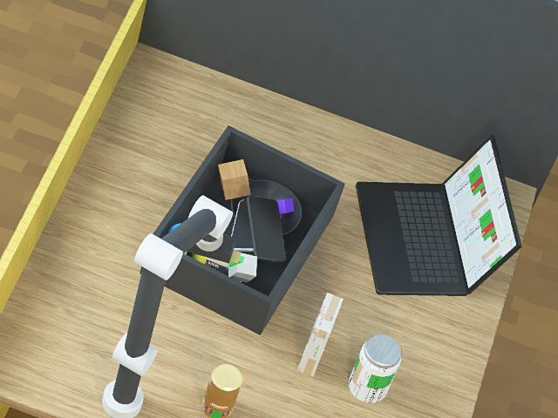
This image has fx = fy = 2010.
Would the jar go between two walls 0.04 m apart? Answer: No.
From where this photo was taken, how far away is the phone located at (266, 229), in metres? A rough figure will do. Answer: Approximately 4.4 m.
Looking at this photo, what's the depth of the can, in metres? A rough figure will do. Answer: Approximately 4.1 m.
